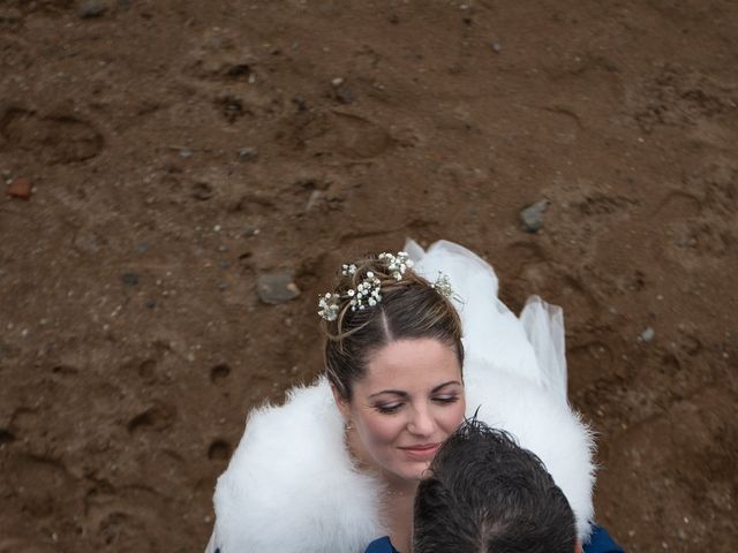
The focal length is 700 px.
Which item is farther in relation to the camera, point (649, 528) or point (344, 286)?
point (649, 528)

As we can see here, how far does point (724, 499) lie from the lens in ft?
10.3

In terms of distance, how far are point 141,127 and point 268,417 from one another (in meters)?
2.12

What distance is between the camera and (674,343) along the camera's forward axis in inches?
136

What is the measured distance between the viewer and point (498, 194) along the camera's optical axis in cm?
379

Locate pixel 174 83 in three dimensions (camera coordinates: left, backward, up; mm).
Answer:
(1100, -3982, 1094)

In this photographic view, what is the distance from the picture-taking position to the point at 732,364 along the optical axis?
11.2 feet

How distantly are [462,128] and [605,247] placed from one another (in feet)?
3.36

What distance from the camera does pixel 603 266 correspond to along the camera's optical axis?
3.62m

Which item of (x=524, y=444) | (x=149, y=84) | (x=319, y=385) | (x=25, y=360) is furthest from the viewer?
(x=149, y=84)

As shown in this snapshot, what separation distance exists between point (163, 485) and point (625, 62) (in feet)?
11.5

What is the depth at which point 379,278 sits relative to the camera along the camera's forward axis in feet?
7.48

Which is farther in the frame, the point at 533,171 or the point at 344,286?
the point at 533,171

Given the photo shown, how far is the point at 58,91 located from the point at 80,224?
845 mm

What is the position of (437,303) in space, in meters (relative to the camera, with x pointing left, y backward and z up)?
(-0.22, -2.24, -0.09)

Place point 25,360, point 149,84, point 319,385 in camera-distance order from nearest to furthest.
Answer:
point 319,385
point 25,360
point 149,84

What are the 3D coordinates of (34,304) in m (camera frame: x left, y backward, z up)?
(1.63, -3.42, -0.14)

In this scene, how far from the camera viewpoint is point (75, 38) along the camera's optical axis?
13.5ft

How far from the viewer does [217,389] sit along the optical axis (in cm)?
331

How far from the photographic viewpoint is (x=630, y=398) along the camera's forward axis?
131 inches

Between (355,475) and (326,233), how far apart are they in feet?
5.55

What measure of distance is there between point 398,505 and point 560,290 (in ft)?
5.62

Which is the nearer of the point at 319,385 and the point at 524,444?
the point at 524,444
